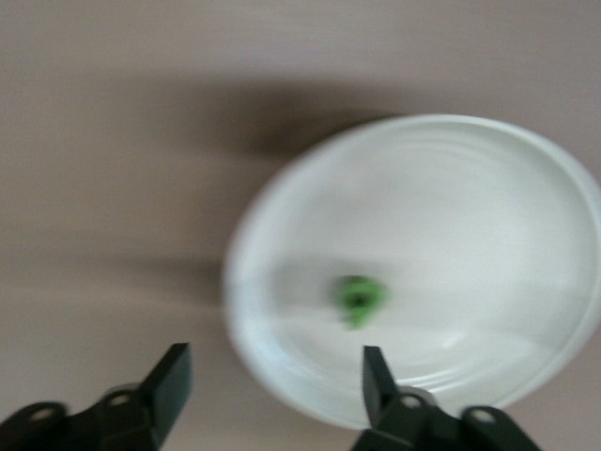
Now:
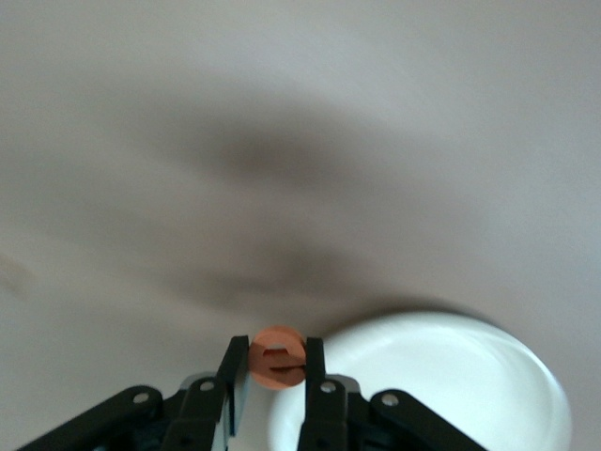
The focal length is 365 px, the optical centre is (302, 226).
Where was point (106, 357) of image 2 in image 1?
[44, 295]
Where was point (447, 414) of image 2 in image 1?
[461, 278]
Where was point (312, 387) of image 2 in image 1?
on the gripper
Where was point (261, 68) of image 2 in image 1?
out of view
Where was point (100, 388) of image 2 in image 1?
[53, 333]
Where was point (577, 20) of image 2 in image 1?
out of view
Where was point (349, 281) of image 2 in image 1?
[282, 123]
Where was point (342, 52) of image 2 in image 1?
out of view
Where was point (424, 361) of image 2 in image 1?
[411, 210]
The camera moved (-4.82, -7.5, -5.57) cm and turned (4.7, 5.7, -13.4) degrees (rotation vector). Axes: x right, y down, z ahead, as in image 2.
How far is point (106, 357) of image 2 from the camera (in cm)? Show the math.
Match in image 1: (44, 295)
Lens distortion: small
With the camera's turn undone = (44, 295) rotated by (-4.7, -5.7, 13.4) degrees = (-32, 261)
Disparity in x = -32 - 106 = -138 px
Pixels from centre = -32 - 302 = -334 px
Depth = (focal length * move right - pixels from centre * move ahead) / disparity = (365 * (-4.82) - (-334) * (-5.57)) / (-138) = (-1759.3 - 1860.38) / (-138) = -3619.68 / (-138) = 26.2 cm
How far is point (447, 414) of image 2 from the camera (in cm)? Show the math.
Match in image 1: (461, 278)
Lens distortion: small
With the camera's turn undone = (461, 278) rotated by (-4.7, -5.7, 13.4) degrees = (403, 337)
Disparity in y = 337 - 414 = -77 px
Pixels from centre = 337 - 226 = 111 px
Depth = (focal length * move down - pixels from centre * move ahead) / disparity = (365 * (-7.5) - 111 * (-5.57)) / (-77) = (-2737.5 - (-618.27)) / (-77) = -2119.23 / (-77) = 27.5 cm
